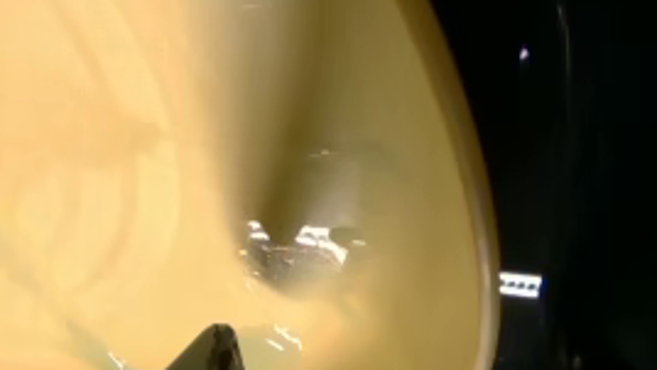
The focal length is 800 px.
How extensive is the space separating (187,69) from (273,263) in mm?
30

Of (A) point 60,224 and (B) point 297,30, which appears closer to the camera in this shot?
(B) point 297,30

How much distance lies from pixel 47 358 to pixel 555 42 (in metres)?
0.105

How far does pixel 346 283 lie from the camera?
0.337ft

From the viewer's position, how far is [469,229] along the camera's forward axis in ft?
0.295

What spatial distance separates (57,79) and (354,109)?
0.039 metres

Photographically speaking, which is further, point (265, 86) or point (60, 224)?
point (60, 224)

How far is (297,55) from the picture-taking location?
0.270 feet

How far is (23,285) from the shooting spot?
12.8cm

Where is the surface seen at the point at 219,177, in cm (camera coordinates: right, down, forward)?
(-1.3, -0.1, 9.8)

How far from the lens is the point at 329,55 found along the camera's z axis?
3.18 inches

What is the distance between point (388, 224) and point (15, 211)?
0.056 m

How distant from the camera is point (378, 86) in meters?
0.081

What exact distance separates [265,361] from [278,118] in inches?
1.72

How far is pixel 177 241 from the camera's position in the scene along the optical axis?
0.109 meters

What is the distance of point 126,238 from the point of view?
11.3cm

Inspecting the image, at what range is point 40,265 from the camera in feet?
0.404

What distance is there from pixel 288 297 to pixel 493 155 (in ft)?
0.125

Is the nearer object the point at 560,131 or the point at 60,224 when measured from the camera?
the point at 560,131

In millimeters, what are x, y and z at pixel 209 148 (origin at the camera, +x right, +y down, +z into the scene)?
(-14, -5, 95)

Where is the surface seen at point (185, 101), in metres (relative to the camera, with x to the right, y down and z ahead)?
(-0.016, -0.010, 0.092)
